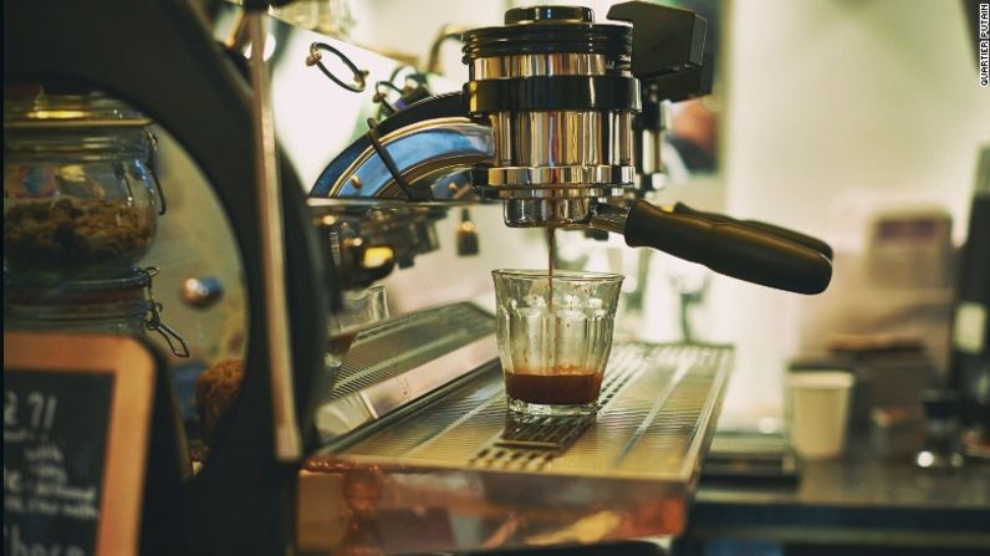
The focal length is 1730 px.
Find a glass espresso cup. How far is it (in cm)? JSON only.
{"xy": [555, 337], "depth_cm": 94.6}
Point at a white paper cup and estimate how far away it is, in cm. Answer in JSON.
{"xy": [818, 412], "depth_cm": 169.4}
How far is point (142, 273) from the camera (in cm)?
85.1
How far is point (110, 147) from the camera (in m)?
0.840
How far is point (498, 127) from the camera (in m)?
0.886
